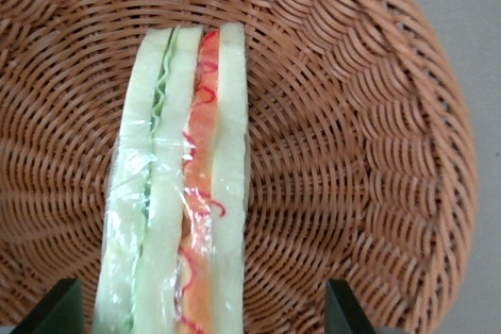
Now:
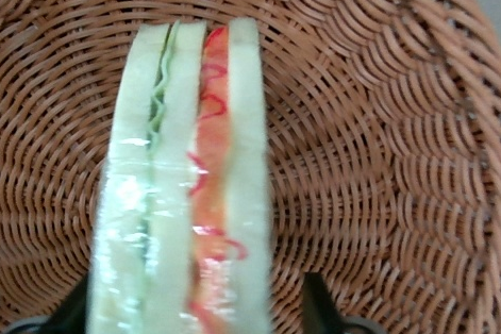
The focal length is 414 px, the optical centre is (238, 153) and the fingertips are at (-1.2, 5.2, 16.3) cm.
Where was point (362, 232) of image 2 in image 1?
[339, 206]
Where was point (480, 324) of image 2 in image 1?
[434, 278]
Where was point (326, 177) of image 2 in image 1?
[306, 157]
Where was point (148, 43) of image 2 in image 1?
[154, 44]
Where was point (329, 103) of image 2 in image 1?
[308, 94]
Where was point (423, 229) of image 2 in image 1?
[390, 201]
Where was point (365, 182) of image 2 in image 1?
[341, 162]
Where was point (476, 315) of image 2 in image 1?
[431, 270]
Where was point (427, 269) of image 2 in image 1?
[393, 236]
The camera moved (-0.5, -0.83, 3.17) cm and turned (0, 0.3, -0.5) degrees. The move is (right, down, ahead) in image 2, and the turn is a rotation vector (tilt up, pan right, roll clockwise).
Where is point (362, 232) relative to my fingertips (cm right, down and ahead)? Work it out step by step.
Same point in image 1: (339, 206)
Lens distortion: small
With the camera's turn undone = (339, 206) rotated by (0, -0.3, 0.5) degrees = (336, 207)
Disparity in x = 336 - 362 = -26 px
Pixels from centre = 336 - 238 = 98 px
Depth = (focal length · move right - pixels from centre · move ahead) / disparity = (414 · (-0.5) - 98 · 3.17) / (-26) = (-207 - 310.66) / (-26) = -517.66 / (-26) = 19.9 cm
Right of the camera = (x - centre x) · depth / focal length = (362 - 238) · 19.9 / 414 = 6.0 cm
Down from the camera = (y - centre y) · depth / focal length = (232 - 153) · 19.9 / 414 = 3.8 cm
From the fingertips = (right, down, depth) - fingertips = (6.0, 3.8, 19.9) - (-1.2, 5.2, 16.3) = (7.2, -1.4, 3.6) cm
Is that point where the fingertips would close? no
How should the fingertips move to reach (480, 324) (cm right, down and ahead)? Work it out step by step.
Same point in image 1: (434, 278)
Lens distortion: small
With the camera's turn undone = (434, 278) rotated by (0, -0.3, 0.5) degrees = (430, 279)
Disparity in x = 430 - 480 = -50 px
Pixels from centre = 430 - 238 = 192 px
Depth = (focal length · move right - pixels from centre · move ahead) / disparity = (414 · (-0.5) - 192 · 3.17) / (-50) = (-207 - 608.64) / (-50) = -815.64 / (-50) = 16.3 cm
Right of the camera = (x - centre x) · depth / focal length = (480 - 238) · 16.3 / 414 = 9.5 cm
Down from the camera = (y - centre y) · depth / focal length = (324 - 153) · 16.3 / 414 = 6.7 cm
From the fingertips = (right, down, depth) - fingertips = (9.5, 6.7, 16.3) - (-1.2, 5.2, 16.3) = (10.7, 1.5, 0.0) cm
Is that point where the fingertips would close? no
